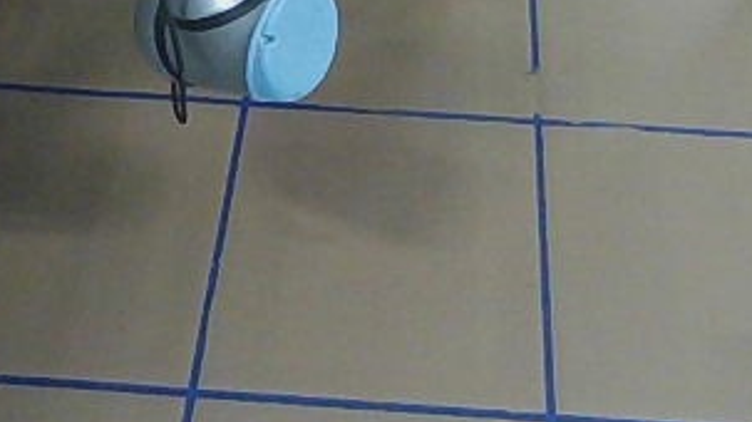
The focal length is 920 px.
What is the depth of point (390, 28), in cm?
133.9
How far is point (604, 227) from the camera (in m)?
1.146
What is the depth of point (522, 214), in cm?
115.6
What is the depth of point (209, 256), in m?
1.121
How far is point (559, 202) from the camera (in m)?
1.168
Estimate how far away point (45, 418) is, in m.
1.007
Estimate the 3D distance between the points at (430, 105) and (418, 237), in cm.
20.6
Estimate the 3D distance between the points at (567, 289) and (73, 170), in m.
0.645
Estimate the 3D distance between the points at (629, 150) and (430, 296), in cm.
34.4
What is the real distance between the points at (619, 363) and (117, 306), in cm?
58.6
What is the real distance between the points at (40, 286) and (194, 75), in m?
0.398
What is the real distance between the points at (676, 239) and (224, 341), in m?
0.564
